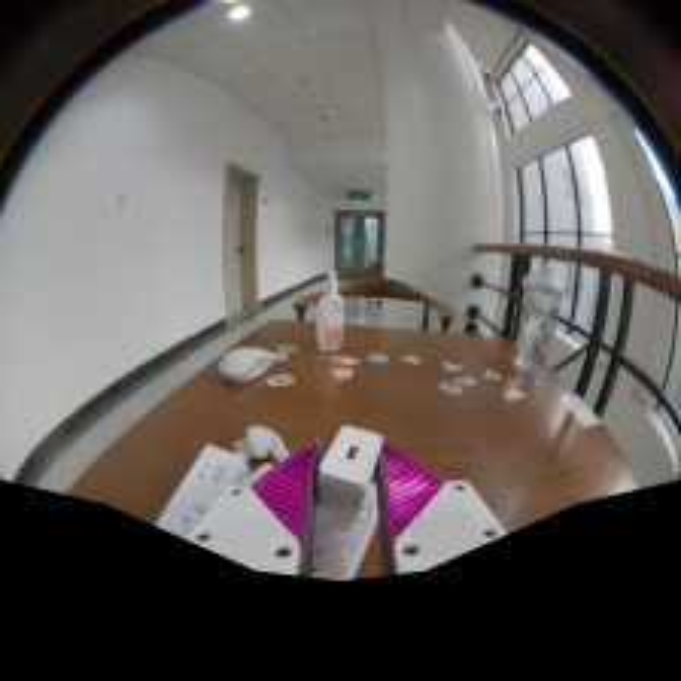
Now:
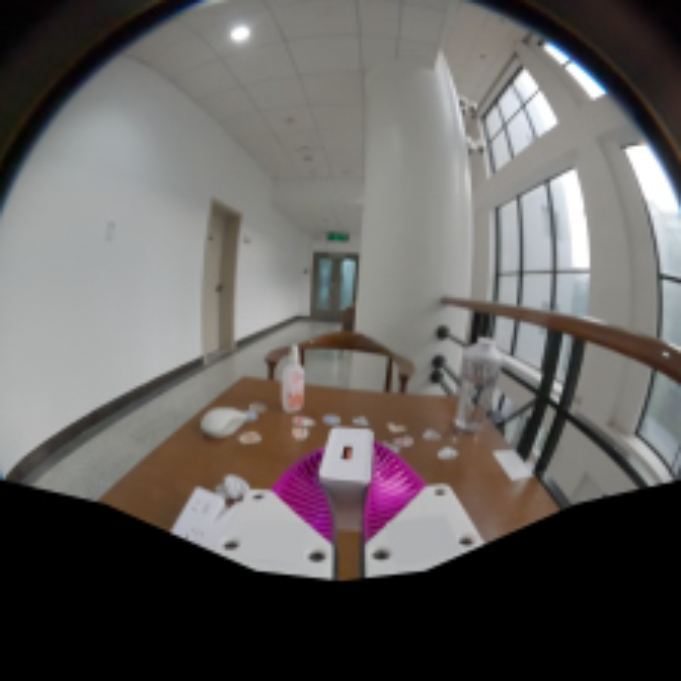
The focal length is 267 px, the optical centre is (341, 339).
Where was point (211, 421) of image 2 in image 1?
[232, 362]
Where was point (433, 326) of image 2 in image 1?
[467, 275]
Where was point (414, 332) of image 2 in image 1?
[449, 281]
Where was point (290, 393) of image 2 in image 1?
[327, 329]
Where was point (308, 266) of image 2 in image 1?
[330, 224]
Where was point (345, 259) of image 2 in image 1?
[367, 217]
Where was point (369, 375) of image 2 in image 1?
[401, 327]
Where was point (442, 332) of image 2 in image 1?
[477, 281]
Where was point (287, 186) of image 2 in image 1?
[304, 147]
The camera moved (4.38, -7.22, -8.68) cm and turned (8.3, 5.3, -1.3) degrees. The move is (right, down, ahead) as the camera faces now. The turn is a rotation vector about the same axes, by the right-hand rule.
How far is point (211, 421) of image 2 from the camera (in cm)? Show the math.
Match in image 1: (232, 362)
Lens distortion: too large to triangulate
Depth by eye ≈ 46.0 cm
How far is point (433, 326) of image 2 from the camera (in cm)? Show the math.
Match in image 1: (467, 275)
Lens distortion: too large to triangulate
Depth by eye ≈ 165.2 cm
